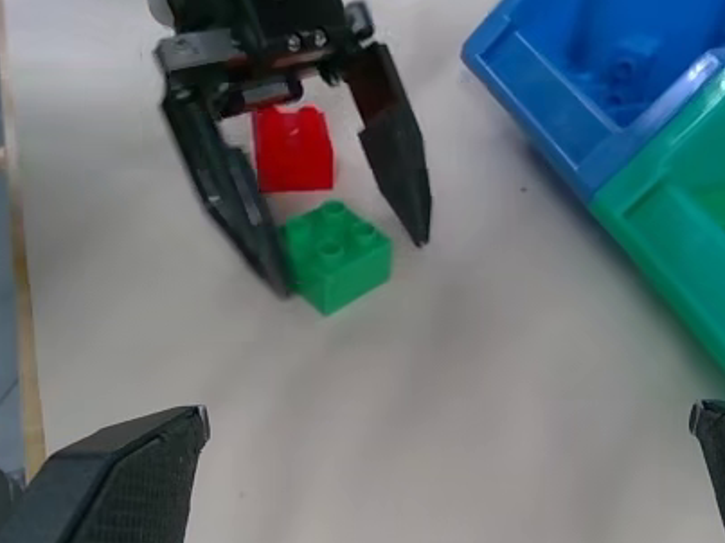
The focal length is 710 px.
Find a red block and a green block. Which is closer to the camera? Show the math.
Red block: at (292, 137), depth ~ 27.4 cm
Green block: at (335, 252), depth ~ 24.1 cm
Comparison: 24.1 < 27.4
Closer: green block
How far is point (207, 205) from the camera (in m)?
0.233
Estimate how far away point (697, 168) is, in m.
0.253
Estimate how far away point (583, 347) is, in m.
0.257
